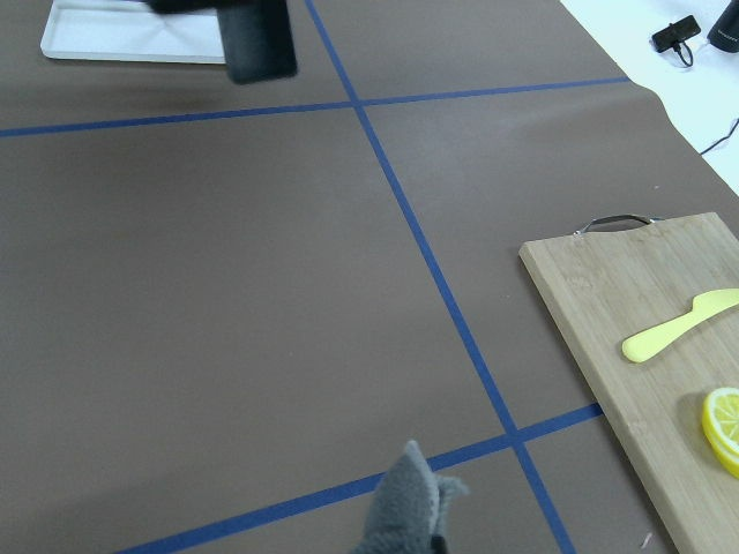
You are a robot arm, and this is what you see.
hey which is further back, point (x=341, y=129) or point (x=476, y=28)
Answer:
Point (x=476, y=28).
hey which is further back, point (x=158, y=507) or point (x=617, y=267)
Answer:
Point (x=617, y=267).
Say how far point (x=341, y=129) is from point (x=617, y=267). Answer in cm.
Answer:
About 31.2 centimeters.
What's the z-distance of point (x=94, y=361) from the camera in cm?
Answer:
About 38.9 centimeters.
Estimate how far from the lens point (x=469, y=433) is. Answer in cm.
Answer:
About 40.2 centimeters.
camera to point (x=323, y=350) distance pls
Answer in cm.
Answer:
About 42.4 centimeters.
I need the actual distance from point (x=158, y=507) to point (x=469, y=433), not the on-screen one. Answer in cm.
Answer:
About 22.0 centimeters.
